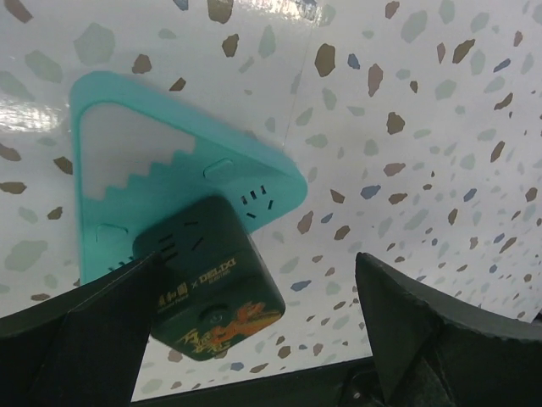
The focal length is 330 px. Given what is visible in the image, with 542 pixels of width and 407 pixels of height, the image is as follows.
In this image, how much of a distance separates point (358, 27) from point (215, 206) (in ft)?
0.461

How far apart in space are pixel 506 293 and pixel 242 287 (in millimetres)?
462

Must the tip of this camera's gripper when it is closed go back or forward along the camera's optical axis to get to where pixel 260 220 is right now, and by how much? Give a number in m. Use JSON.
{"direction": "forward", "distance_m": 0.059}

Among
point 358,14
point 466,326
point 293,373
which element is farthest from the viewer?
point 293,373

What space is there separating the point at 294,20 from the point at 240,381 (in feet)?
1.065

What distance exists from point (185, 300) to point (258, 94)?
5.00 inches

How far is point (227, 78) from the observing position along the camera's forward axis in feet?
0.623

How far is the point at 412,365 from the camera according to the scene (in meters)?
0.089

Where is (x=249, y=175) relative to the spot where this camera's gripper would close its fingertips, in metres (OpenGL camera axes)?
(-0.007, 0.041, -0.039)

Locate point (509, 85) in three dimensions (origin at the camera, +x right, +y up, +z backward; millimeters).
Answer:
(191, 99, -268)

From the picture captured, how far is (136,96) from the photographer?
0.537 feet

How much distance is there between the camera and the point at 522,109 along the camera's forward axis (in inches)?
11.30

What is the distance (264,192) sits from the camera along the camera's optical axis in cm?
19.8

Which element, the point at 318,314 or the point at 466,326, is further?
the point at 318,314

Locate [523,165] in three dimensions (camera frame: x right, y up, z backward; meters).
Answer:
(0.247, 0.040, -0.326)

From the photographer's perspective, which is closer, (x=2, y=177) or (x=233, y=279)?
(x=233, y=279)

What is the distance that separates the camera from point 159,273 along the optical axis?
14.5 cm

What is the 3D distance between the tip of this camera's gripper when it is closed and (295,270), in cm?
14.2

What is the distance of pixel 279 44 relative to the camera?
19.1 cm

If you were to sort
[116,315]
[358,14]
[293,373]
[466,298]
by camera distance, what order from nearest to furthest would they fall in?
1. [116,315]
2. [358,14]
3. [293,373]
4. [466,298]

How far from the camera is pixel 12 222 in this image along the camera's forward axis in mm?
187

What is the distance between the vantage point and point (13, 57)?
153 millimetres

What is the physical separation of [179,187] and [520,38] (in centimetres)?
27.5

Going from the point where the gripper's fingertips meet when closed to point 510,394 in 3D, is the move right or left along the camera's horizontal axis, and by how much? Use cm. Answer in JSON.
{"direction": "right", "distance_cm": 4.8}

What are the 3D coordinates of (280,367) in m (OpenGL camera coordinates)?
(0.005, -0.171, -0.348)

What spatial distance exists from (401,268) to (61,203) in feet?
0.987
